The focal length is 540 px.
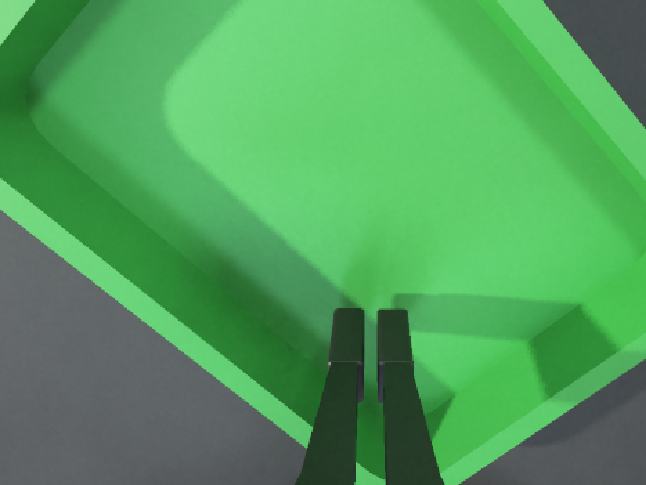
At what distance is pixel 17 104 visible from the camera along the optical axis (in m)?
0.15

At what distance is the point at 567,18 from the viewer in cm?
13.4

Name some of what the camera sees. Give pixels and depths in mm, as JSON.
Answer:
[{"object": "tray", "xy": [325, 133], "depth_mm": 150}]

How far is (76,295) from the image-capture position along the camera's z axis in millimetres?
183

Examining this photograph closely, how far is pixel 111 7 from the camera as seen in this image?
0.14 m

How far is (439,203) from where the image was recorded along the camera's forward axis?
0.514ft

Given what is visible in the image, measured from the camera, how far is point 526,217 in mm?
157

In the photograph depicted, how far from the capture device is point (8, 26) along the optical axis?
0.12 m

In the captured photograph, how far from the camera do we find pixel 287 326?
0.18 metres
